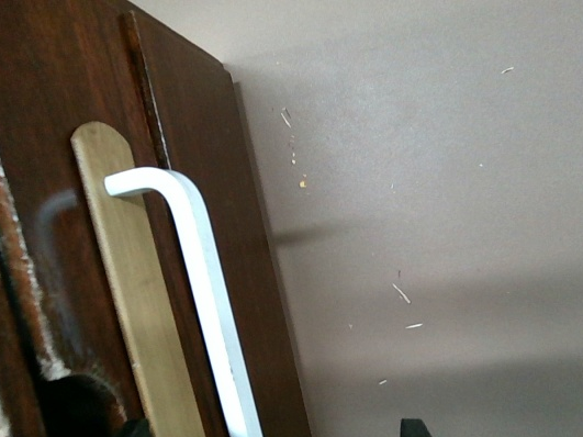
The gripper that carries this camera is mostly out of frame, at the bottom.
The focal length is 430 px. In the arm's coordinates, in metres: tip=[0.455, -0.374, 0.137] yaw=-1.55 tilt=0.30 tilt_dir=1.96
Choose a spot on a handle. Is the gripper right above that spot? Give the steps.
Handle: at (205, 298)
Spot straight below the gripper: (345, 316)
Gap right in the image ≈ -0.021 m
Gap up in the image ≈ 0.053 m
Image right, in the arm's axes = (cos(yaw), sin(yaw)) = (cos(-1.55), sin(-1.55)) = (0.021, -1.000)
Image up, in the arm's axes = (-sin(yaw), cos(yaw)) = (1.000, 0.021)
Move = gap right × image right + gap up × image up = -0.021 × (0.021, -1.000) + 0.053 × (1.000, 0.021) = (0.053, 0.022) m
Goal = tip + move = (0.455, -0.374) + (0.053, 0.022) = (0.508, -0.352) m
Length of the move = √(0.053² + 0.022²) = 0.057 m
Lined up (within 0.02 m)? 0.057 ≥ 0.02, so no
